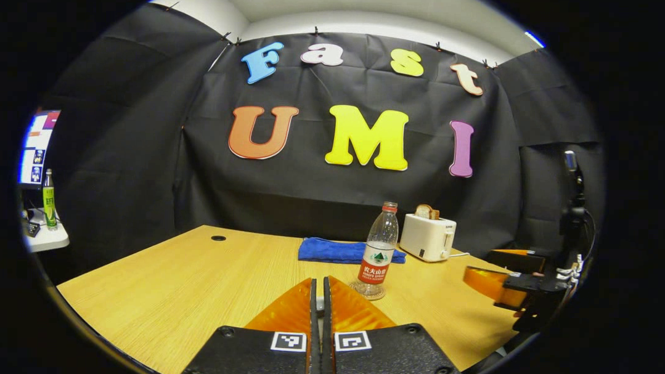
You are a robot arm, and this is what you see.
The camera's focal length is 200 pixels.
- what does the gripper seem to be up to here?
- maybe reaching for the bottle
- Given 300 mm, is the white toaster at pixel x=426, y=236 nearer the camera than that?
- No.
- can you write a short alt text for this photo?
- a fisheye view of a robot gripper over a wooden table, with colourful letters on a black curtain behind it.
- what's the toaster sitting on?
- the wooden table
